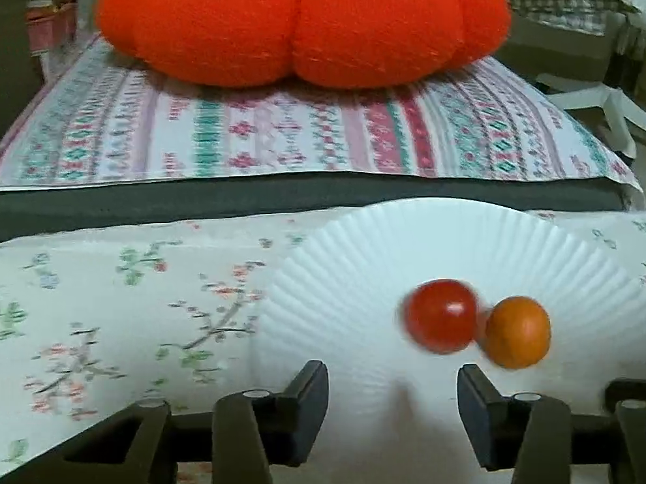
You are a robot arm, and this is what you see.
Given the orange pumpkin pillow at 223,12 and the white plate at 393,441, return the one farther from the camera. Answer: The orange pumpkin pillow is deeper.
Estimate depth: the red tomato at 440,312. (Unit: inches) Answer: I'd estimate 9.0 in.
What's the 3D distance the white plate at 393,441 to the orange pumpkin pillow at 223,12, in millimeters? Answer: Straight line: 270 mm.
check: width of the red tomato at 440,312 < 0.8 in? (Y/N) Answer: N
